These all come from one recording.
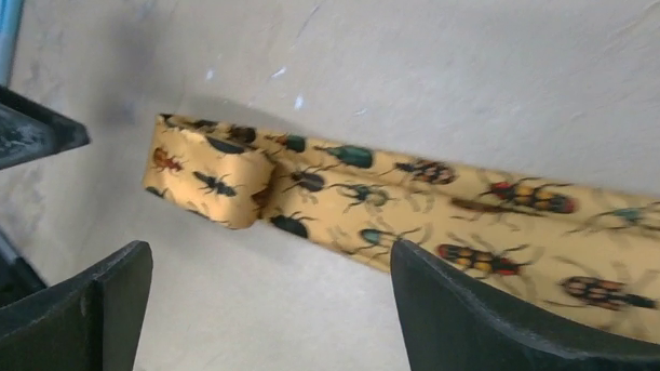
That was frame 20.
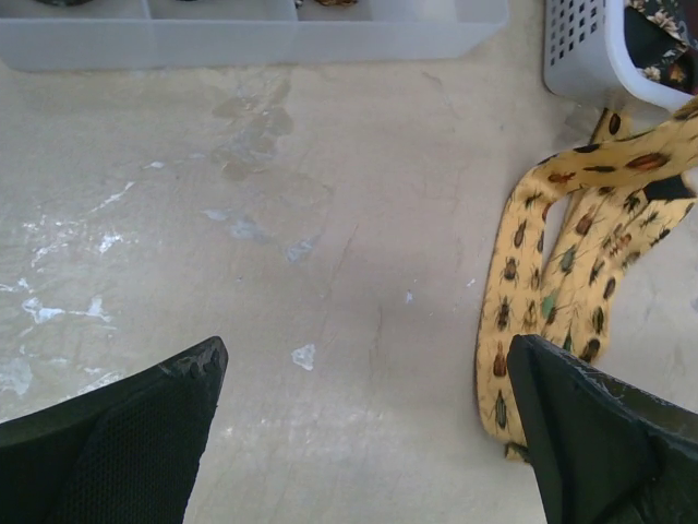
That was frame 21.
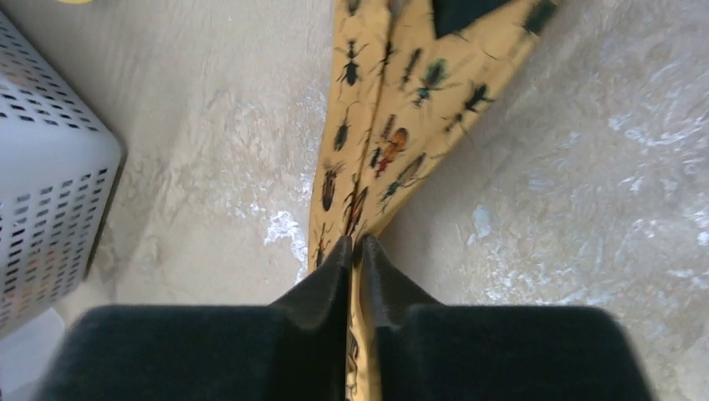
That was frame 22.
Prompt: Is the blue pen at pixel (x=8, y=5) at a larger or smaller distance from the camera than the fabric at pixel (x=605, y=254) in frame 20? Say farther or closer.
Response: farther

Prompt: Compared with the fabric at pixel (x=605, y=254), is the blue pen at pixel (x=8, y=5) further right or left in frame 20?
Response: left

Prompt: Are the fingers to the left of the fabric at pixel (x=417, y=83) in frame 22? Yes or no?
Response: yes

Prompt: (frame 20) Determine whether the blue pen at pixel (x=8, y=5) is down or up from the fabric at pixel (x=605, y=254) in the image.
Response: up

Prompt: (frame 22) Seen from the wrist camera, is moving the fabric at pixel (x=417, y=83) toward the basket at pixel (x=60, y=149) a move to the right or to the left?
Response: left

